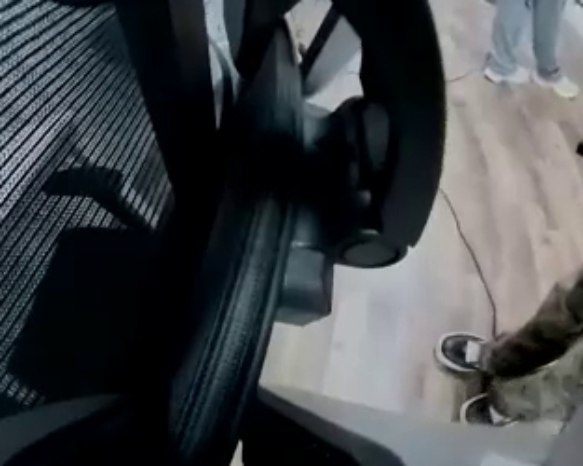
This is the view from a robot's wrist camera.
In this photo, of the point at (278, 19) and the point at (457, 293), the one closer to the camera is the point at (278, 19).
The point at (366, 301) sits 36.3 in from the camera.
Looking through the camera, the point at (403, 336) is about 33.9 in away.
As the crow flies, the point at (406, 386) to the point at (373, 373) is 4.2 in.
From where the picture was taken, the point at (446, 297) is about 35.8 in away.
